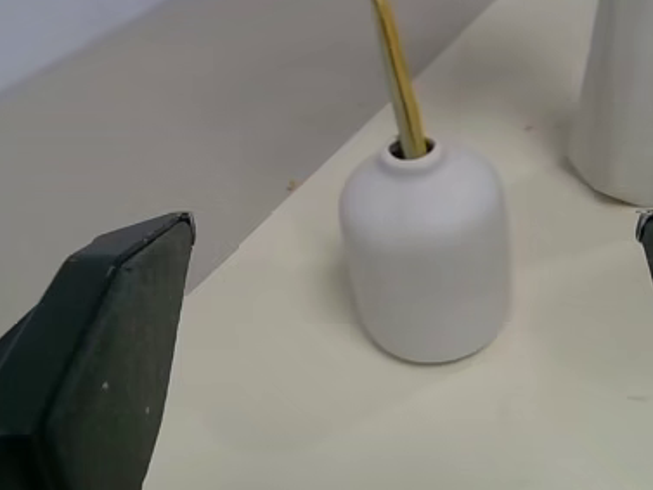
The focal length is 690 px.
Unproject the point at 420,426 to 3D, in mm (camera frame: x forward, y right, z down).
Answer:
(296, 40, 77)

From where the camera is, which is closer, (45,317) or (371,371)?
(45,317)

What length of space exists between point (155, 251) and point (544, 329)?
0.264m

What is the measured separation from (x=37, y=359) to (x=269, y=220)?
1.189 ft

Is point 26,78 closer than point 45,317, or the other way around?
point 45,317

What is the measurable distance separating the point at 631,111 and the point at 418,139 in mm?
128

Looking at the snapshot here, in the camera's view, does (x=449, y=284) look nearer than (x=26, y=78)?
Yes

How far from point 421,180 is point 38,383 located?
218mm

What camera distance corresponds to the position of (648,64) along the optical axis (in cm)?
31.1

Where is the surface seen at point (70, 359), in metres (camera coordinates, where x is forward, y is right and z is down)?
(0.065, -0.024, 0.011)

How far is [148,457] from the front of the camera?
0.085 metres

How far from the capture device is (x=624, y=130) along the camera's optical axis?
33.6 centimetres

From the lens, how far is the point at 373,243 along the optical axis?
0.279 metres

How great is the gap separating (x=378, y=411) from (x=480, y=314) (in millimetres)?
62

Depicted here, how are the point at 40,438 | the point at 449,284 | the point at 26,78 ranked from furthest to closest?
the point at 26,78 > the point at 449,284 > the point at 40,438

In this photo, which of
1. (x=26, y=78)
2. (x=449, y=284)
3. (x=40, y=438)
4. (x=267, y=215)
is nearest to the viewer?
(x=40, y=438)

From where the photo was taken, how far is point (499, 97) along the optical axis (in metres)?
0.477

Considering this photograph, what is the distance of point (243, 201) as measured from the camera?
44.9 cm

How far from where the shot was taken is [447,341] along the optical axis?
0.305 m

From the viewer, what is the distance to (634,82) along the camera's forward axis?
31.9cm

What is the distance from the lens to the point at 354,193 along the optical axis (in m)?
0.290

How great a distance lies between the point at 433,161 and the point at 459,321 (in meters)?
0.073

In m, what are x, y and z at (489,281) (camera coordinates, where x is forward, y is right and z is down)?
(0.294, 0.070, 0.015)
